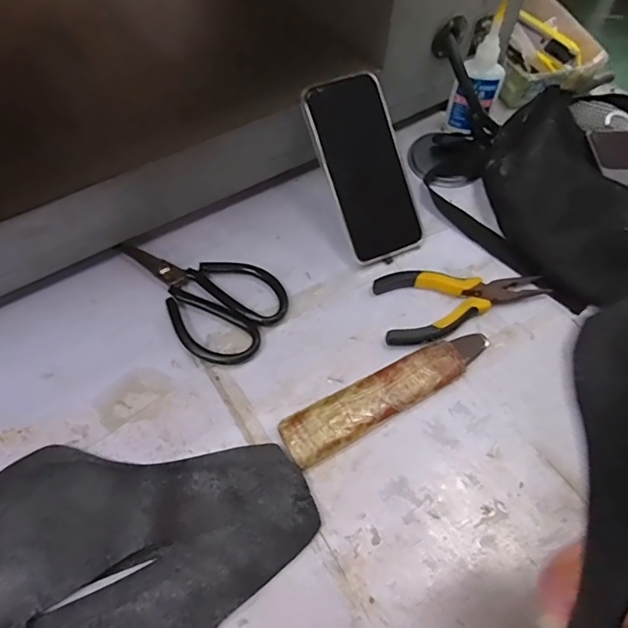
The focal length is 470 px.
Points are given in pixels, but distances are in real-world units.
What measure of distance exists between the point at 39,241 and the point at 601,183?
19.96 inches

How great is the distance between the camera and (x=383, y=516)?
0.337 m

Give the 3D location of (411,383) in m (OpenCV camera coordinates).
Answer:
(0.078, 0.057, 0.373)

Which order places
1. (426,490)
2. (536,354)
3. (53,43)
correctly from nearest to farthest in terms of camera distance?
1. (426,490)
2. (536,354)
3. (53,43)

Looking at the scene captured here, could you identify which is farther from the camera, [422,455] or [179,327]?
[179,327]

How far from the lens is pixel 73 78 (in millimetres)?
446

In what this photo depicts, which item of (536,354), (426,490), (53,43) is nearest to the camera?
(426,490)

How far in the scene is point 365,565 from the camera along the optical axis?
32.0 cm

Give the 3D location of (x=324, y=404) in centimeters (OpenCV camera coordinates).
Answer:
(0.8, 7.2, 36.4)

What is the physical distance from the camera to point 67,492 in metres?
0.336

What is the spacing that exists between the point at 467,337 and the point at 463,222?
13.7 cm

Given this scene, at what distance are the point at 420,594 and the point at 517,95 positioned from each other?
53.4 cm

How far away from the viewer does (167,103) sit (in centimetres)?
44.1

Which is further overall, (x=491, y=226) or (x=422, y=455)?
(x=491, y=226)

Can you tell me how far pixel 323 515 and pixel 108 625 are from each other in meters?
0.154

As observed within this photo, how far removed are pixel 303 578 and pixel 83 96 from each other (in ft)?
1.462

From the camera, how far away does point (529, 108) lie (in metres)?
0.471

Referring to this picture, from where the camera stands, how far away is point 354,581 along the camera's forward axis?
315 mm

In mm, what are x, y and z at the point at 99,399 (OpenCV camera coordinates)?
(-176, 71, 386)

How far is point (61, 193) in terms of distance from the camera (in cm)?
39.6

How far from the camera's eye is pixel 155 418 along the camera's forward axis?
37.5cm

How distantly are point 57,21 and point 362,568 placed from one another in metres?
0.575

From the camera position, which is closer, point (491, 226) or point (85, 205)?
point (85, 205)
